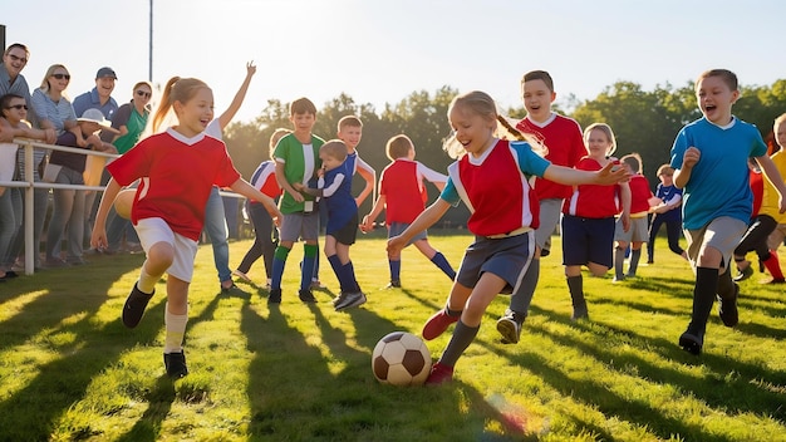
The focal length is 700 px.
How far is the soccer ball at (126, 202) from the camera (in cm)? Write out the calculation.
Endpoints: (130, 188), (123, 218)
Actual size ≈ 23.3 cm
Size in the image = sqrt((130 - 123)^2 + (218 - 188)^2) = 31 px
Distance = focal length * actual size / size in the image = 700 * 23.3 / 31 = 526.1 cm
